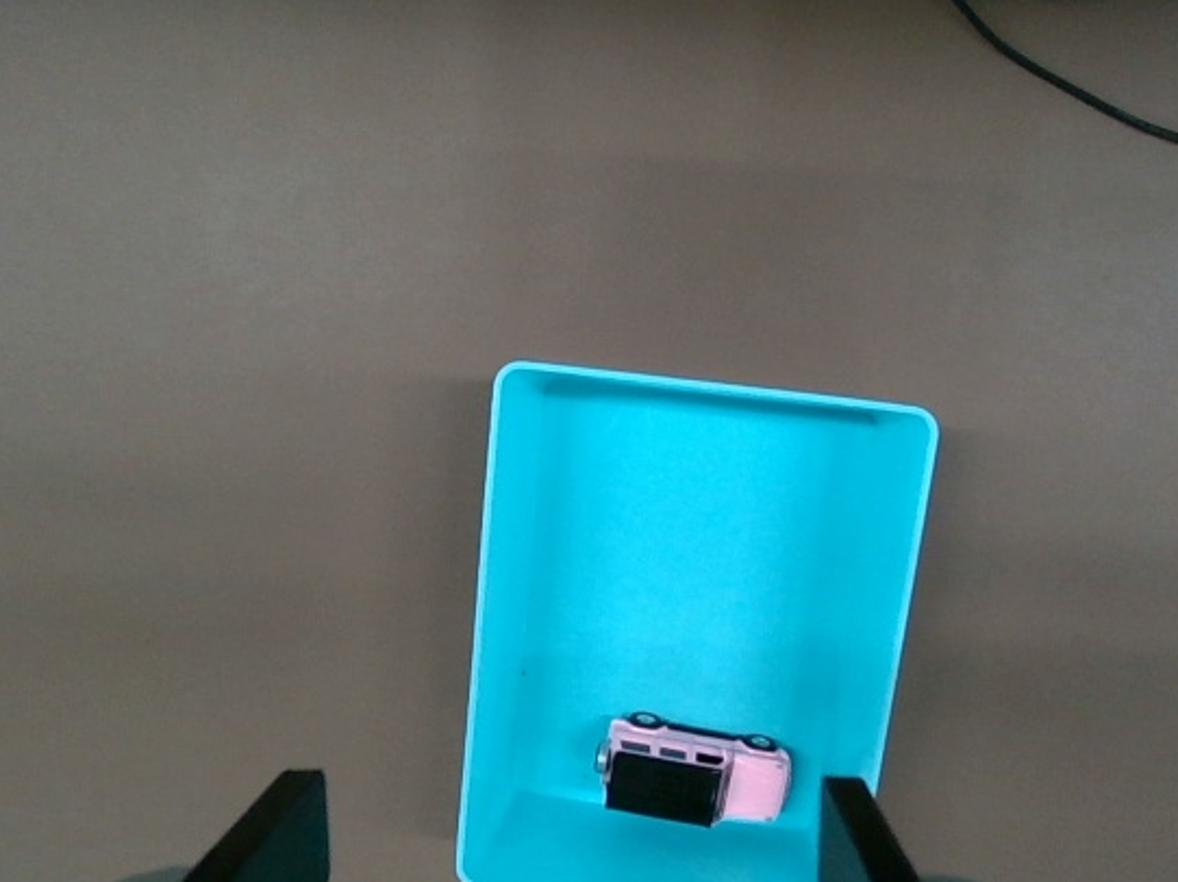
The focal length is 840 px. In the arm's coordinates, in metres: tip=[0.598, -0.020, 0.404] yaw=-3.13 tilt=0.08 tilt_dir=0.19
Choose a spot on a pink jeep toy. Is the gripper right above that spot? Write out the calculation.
Pink jeep toy: pixel (677, 772)
Where the gripper would land: (662, 498)
Offset right in the picture: about 0.009 m
Offset up in the picture: about -0.169 m
Picture right, in the arm's axes = (cos(yaw), sin(yaw)) = (cos(-3.13), sin(-3.13)) = (-1.000, -0.012)
Picture up, in the arm's axes = (-sin(yaw), cos(yaw)) = (0.012, -1.000)
Move = offset right * picture right + offset up * picture up = 0.009 * (-1.000, -0.012) + (-0.169) * (0.012, -1.000) = (-0.011, 0.169) m
Goal = tip + move = (0.598, -0.020) + (-0.011, 0.169) = (0.587, 0.149) m
Length of the move = sqrt((-0.011)^2 + 0.169^2) = 0.169 m
Lined up (within 0.02 m)? 0.169 >= 0.02, so no
